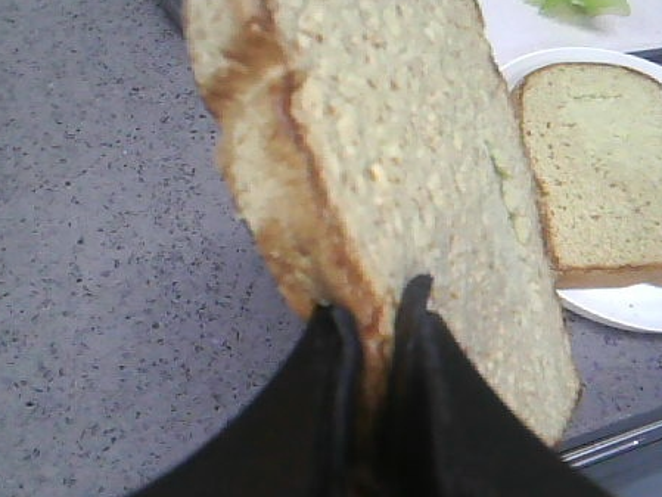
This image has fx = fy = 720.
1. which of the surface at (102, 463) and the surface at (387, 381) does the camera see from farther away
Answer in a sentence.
The farther one is the surface at (102, 463).
